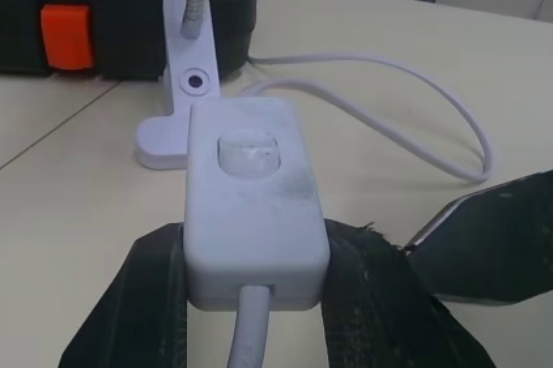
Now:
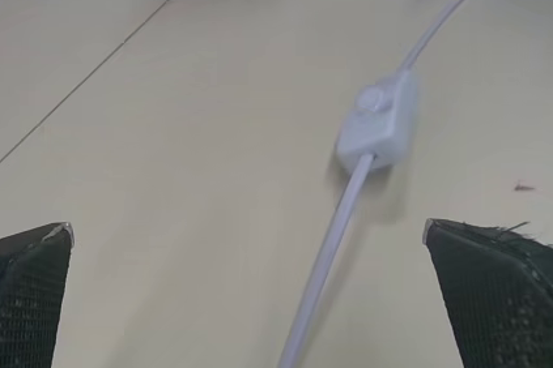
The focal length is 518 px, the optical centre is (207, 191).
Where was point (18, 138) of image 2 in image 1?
out of view
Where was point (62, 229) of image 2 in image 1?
on the gripper
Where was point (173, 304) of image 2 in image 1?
out of view
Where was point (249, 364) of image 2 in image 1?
out of view
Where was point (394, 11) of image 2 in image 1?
hidden
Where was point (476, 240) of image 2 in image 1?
on the gripper
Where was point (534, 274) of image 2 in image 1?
on the gripper
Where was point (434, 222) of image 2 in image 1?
on the gripper
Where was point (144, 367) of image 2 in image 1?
out of view
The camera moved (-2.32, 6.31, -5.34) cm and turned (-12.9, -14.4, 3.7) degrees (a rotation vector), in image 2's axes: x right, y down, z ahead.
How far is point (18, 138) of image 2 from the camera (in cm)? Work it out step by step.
In image 1: out of view, so can't triangulate
Estimated depth: about 28.4 cm
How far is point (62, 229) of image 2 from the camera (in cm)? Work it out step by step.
In image 1: it moves with the camera, so can't triangulate
Estimated depth: about 9.7 cm
